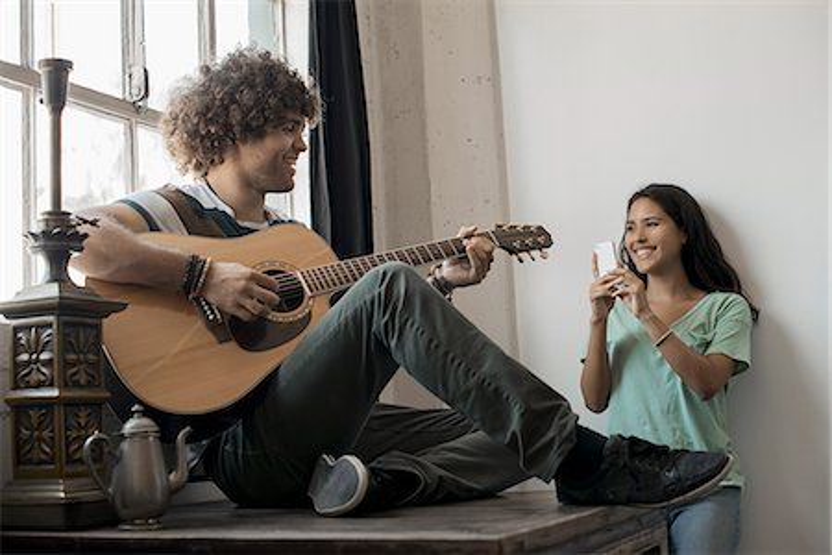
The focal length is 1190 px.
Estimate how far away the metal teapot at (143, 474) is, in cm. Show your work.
Opposite edges: (137, 404), (137, 529)
Actual size: about 20.5 cm
Size in pixels = 529 - 404 = 125 px
Depth = focal length * actual size / size in pixels = 1190 * 20.5 / 125 = 195.2 cm
